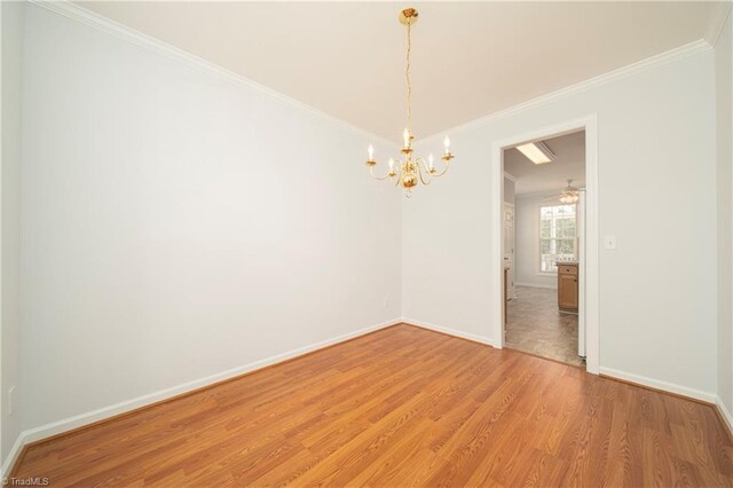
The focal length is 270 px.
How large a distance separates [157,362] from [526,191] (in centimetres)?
930

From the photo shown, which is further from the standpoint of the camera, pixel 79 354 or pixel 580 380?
pixel 580 380

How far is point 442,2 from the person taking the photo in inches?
70.1

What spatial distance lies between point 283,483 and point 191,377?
1.37 metres

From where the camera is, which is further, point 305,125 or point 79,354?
point 305,125

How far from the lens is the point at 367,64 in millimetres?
2391

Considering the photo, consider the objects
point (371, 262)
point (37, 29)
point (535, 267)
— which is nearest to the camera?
point (37, 29)

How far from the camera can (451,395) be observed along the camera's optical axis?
225 centimetres

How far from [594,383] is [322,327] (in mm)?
2736

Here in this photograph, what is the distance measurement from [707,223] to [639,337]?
41.4 inches

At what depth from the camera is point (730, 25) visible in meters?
1.77

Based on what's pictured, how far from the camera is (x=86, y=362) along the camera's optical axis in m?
1.86

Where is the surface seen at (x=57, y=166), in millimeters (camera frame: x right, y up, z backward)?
(-2015, 505, -1759)

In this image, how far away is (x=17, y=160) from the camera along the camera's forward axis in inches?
63.1

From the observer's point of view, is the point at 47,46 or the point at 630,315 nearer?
the point at 47,46

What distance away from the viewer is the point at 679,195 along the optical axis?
2.22m

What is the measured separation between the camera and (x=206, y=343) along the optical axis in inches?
93.5

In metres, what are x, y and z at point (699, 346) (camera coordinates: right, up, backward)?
(2.64, -0.81, -2.14)

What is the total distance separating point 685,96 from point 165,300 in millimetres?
4529

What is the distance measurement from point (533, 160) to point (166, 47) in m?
5.54

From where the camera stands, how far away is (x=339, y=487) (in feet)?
4.58

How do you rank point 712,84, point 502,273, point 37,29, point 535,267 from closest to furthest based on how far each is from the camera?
point 37,29, point 712,84, point 502,273, point 535,267

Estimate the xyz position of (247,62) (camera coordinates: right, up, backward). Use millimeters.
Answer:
(-1042, 1596, -2369)
